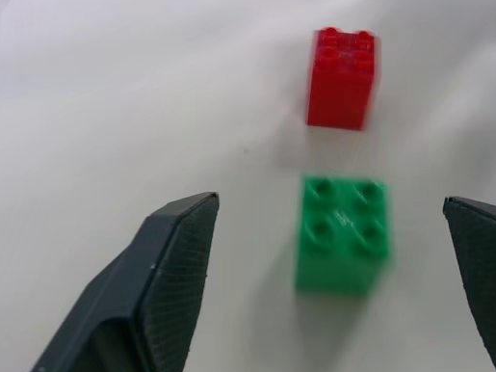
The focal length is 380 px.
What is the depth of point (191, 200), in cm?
9.5
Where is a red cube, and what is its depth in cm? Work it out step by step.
Pixel: (342, 78)
Edges: (337, 127), (347, 33)
Apparent size = √((347 − 337)² + (127 − 33)²) = 95 px
Real size ≈ 4.8 cm
Depth = focal length × real size ÷ apparent size = 380 × 4.8 ÷ 95 = 19.2 cm
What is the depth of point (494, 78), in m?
0.225
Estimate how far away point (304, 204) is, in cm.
13.0
